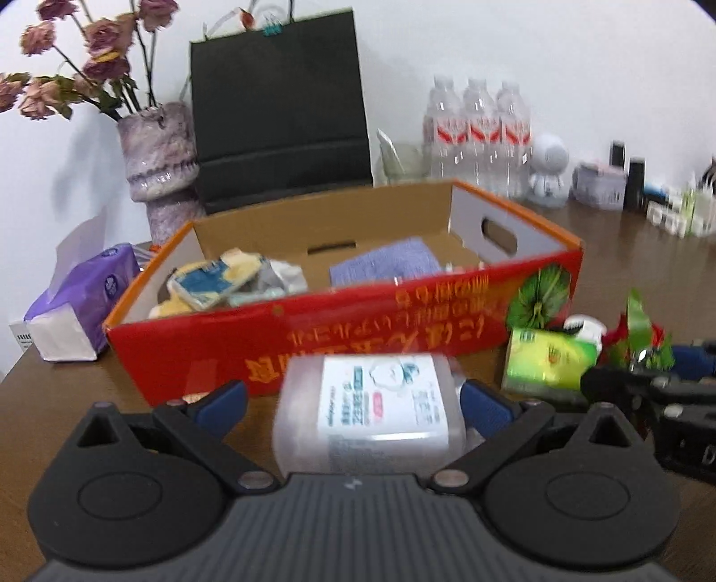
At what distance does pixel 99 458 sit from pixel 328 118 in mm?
465

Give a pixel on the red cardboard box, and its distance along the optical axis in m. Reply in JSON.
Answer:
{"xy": [339, 331], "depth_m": 0.190}

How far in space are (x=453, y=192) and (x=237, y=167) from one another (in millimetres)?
307

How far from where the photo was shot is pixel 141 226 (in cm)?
59.0

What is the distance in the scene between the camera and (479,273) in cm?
18.6

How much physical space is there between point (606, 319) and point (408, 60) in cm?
50.7

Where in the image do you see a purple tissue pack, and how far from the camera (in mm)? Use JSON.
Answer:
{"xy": [80, 305], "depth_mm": 233}

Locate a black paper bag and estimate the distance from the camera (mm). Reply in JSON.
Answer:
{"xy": [278, 120], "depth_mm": 418}

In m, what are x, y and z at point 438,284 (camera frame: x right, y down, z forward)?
(0.047, -0.009, 0.184)

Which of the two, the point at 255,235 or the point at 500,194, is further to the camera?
the point at 500,194

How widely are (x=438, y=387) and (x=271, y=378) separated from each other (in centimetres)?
10.5

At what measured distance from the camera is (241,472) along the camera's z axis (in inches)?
2.40

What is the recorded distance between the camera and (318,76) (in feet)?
1.269

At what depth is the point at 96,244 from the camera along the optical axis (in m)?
0.295

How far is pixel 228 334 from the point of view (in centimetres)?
17.8

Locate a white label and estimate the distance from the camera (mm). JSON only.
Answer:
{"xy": [371, 408], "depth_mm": 143}

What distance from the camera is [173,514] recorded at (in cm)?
4.3

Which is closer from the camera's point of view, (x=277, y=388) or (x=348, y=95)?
(x=277, y=388)

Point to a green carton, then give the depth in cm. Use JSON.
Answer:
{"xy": [550, 363], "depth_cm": 17.9}

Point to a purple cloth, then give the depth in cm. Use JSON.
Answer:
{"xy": [384, 264], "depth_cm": 30.0}

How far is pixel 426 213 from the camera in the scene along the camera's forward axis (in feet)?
1.329

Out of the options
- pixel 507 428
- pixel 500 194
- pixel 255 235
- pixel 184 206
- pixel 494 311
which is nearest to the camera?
pixel 507 428

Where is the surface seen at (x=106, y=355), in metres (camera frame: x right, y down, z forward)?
(-0.247, 0.055, 0.261)
